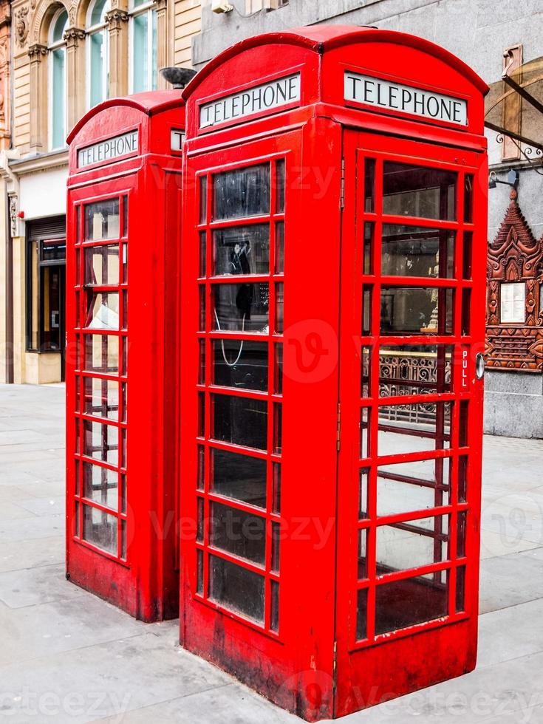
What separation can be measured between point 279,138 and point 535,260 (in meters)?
8.08

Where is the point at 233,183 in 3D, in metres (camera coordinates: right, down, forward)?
(-0.17, -0.80, 3.65)

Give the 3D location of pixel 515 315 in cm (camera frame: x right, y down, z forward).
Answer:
(331, -64, 1102)

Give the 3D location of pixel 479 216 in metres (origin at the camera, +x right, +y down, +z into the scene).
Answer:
(0.95, -0.66, 3.69)

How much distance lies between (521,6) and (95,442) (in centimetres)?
892

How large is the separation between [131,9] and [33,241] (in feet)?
20.6

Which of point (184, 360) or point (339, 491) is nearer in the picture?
point (339, 491)

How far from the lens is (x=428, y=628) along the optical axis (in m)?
3.65

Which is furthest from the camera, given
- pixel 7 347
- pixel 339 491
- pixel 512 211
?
pixel 7 347

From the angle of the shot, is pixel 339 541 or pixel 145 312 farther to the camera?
pixel 145 312

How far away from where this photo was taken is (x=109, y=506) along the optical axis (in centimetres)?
476

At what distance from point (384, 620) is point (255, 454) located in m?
0.91

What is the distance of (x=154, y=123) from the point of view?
4.33 m

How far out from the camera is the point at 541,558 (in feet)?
19.0

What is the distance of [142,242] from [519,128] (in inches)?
287

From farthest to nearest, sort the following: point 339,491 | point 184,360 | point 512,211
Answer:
point 512,211
point 184,360
point 339,491

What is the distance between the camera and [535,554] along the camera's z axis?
5.88 m

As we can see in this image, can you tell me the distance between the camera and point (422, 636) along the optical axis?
11.9 ft

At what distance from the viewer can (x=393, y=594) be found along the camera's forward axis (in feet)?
11.8

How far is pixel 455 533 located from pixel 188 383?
1.44m

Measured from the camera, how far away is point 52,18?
20875 millimetres

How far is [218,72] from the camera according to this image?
375 cm
